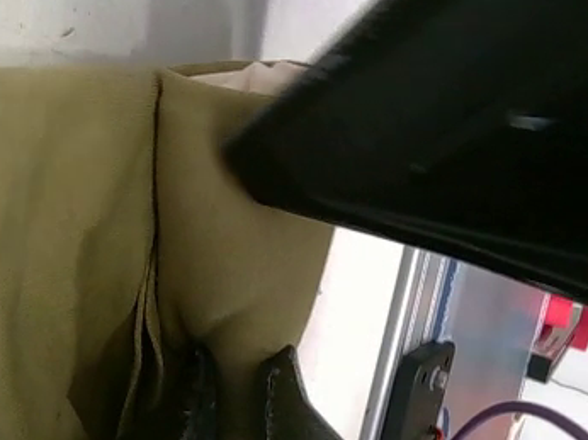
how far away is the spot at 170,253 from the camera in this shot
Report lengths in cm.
12.4 centimeters
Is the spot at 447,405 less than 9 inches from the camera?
No
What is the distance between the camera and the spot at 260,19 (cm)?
15.6 centimeters
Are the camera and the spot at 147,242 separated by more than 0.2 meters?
No
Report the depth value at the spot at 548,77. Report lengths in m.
0.081 meters
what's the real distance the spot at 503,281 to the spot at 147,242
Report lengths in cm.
41.7 centimeters
